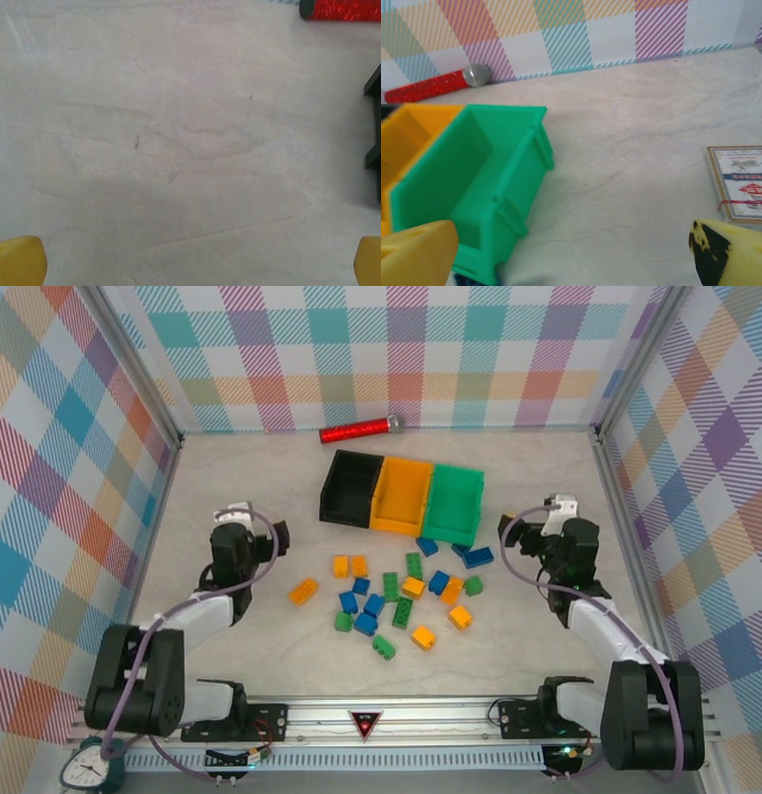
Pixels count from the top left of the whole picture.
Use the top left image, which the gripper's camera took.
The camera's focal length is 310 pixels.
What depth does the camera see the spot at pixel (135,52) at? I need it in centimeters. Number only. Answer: 31.4
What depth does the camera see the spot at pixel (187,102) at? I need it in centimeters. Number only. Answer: 27.7
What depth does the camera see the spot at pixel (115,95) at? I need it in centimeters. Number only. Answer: 27.6
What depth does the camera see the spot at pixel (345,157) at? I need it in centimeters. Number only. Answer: 25.2
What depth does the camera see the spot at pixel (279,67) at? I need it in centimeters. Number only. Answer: 31.7
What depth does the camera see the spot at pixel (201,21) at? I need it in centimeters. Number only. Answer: 35.7
